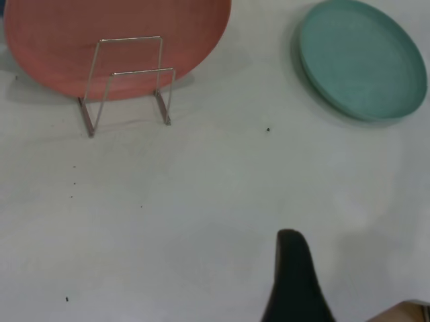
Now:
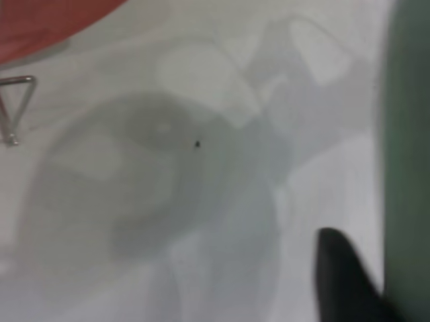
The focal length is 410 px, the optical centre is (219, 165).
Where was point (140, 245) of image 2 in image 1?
[233, 183]
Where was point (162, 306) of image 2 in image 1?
[247, 218]
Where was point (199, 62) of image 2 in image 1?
[270, 88]
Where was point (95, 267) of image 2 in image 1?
[208, 190]
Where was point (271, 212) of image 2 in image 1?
[326, 178]
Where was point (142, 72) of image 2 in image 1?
[234, 94]
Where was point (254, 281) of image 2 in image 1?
[313, 218]
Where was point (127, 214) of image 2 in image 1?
[226, 166]
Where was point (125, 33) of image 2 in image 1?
[225, 75]
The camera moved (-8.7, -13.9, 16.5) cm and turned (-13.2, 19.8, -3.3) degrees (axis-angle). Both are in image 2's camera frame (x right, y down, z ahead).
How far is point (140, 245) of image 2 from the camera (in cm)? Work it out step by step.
Match in image 1: (233, 183)
Lens distortion: small
Without the rotation = (233, 183) rotated by (13.2, -19.8, 3.3) degrees = (87, 82)
Shift in y = 82 - 245 = -163 px
Pixels from centre = 82 - 165 = -83 px
Depth = (focal length × move down - pixels from centre × move ahead) / shift = (410 × (-13.9) - (-83) × 16.5) / (-163) = (-5699 - (-1369.5)) / (-163) = -4329.5 / (-163) = 26.6 cm
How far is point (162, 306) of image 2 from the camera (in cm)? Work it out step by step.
Match in image 1: (247, 218)
Lens distortion: small
Without the rotation = (247, 218) rotated by (13.2, -19.8, 3.3) degrees = (101, 120)
Shift in y = 120 - 306 = -186 px
Pixels from centre = 120 - 165 = -45 px
Depth = (focal length × move down - pixels from centre × move ahead) / shift = (410 × (-13.9) - (-45) × 16.5) / (-186) = (-5699 - (-742.5)) / (-186) = -4956.5 / (-186) = 26.6 cm
